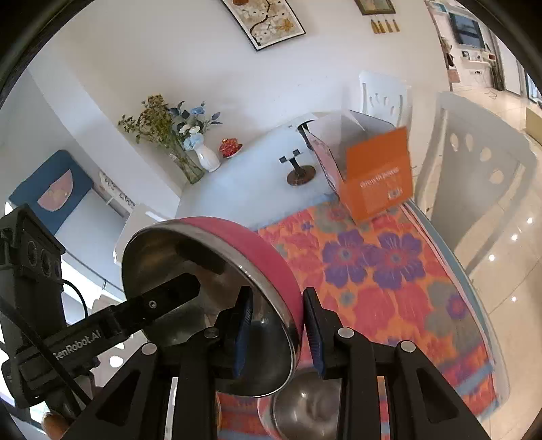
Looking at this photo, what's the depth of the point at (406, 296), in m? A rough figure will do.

Depth: 0.28 metres.

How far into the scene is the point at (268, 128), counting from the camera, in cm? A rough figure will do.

I'd estimate 96 centimetres.

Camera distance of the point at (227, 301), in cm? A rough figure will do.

Roughly 15 centimetres.

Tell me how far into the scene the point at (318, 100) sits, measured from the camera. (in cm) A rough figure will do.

The camera is 87 centimetres from the point at (318, 100).

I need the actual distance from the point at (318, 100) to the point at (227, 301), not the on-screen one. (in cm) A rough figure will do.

I get 108 centimetres.

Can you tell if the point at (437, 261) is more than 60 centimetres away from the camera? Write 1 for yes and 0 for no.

0

